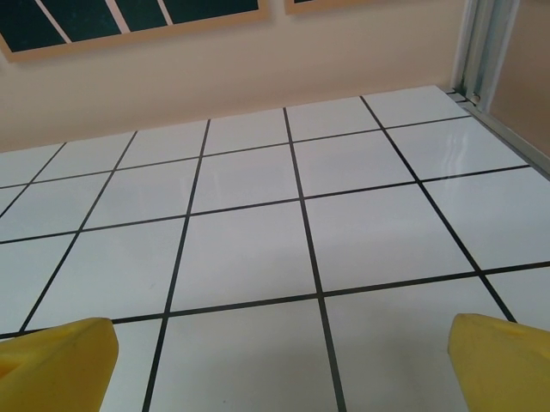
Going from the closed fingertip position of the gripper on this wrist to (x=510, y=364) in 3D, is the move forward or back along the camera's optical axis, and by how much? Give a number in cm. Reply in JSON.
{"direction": "back", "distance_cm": 2.3}

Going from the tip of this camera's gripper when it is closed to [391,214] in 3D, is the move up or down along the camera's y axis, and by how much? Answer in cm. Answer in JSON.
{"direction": "up", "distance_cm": 3.1}

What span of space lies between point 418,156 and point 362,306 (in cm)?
17.7

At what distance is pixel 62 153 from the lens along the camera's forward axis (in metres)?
0.43

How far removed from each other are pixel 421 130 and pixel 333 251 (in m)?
0.19

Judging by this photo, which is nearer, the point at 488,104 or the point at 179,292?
the point at 179,292

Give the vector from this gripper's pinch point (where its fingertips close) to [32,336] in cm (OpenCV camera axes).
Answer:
(-6.0, -0.4, -1.3)

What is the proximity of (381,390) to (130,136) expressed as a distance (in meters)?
0.41

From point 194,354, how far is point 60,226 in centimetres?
20.4

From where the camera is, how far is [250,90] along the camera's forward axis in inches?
18.07

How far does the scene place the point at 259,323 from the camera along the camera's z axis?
20.5cm

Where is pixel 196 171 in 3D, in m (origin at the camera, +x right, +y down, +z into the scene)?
(-0.081, -0.040, 0.352)

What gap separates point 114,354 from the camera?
0.09m

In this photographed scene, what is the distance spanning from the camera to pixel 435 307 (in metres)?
0.20

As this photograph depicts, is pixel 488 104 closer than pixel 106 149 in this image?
No

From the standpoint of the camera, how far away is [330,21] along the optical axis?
1.370ft

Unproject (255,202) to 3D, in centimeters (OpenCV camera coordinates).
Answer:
(-1.7, -0.7, 29.8)

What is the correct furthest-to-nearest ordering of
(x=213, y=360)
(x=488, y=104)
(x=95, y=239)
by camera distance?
(x=488, y=104), (x=95, y=239), (x=213, y=360)

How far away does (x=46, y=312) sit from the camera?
0.23 metres

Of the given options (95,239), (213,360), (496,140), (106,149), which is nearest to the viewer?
(213,360)

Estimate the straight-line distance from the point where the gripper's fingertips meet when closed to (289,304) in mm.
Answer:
122

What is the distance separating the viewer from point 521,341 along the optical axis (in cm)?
7.2

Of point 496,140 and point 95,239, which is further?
point 496,140

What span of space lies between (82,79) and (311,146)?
1.039 feet

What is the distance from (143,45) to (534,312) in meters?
0.47

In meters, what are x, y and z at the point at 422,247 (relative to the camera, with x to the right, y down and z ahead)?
(0.101, 0.026, 0.232)

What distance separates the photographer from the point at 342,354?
0.600ft
